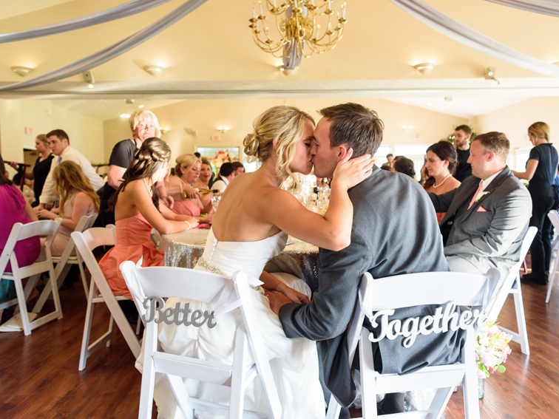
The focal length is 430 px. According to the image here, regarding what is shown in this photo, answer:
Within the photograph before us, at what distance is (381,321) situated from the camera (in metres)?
1.35

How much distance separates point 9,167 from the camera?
856cm

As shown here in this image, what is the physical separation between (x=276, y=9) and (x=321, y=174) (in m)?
3.47

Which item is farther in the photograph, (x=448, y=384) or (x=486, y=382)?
(x=486, y=382)

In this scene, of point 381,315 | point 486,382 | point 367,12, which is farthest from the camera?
point 367,12

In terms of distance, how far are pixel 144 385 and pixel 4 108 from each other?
8.78 meters

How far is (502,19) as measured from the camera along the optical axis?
6.07 m

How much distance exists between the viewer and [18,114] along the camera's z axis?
873 cm

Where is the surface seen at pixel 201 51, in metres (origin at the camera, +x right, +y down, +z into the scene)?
(-1.33, -2.70, 7.33)

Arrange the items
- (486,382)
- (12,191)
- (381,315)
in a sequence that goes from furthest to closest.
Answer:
(12,191) > (486,382) > (381,315)

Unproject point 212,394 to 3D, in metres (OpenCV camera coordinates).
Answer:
(-0.26, 0.72, 1.67)

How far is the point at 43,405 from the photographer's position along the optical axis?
2.12 meters

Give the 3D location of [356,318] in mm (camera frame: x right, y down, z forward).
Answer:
(247, 351, 1386)

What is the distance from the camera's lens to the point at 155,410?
7.22 feet

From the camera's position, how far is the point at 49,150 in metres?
5.42

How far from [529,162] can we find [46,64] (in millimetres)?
7296

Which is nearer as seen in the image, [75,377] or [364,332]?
[364,332]

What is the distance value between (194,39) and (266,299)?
671cm

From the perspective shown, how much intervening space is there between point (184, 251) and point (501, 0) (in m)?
2.53

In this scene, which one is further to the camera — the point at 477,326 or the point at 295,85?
the point at 295,85

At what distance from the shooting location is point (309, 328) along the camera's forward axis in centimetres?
144

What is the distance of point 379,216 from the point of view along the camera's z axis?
1.37 m

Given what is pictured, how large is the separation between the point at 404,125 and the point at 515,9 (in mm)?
7507
